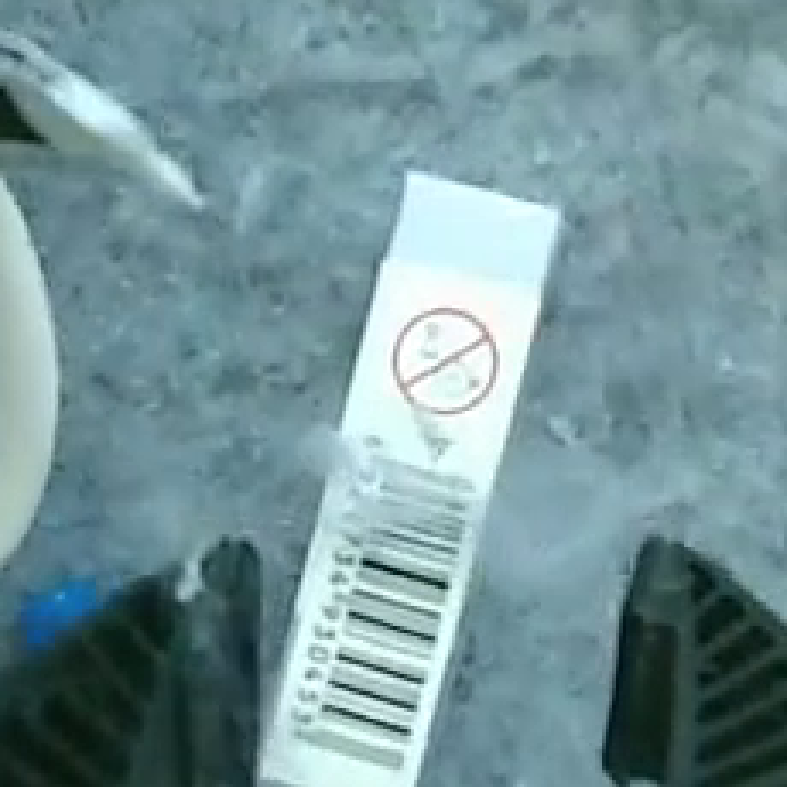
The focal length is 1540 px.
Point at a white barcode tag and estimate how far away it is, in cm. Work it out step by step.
Position in the image: (460, 282)
Edges: (328, 482), (481, 520)
Size in the image = √((481 - 328)² + (520 - 482)²) = 158 px
Physical size ≈ 1.5 cm
Distance = focal length × physical size / size in the image = 1540 × 1.5 / 158 = 14.6 cm
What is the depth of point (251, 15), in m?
0.160
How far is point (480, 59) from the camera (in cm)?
15.8
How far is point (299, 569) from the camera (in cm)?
16.0
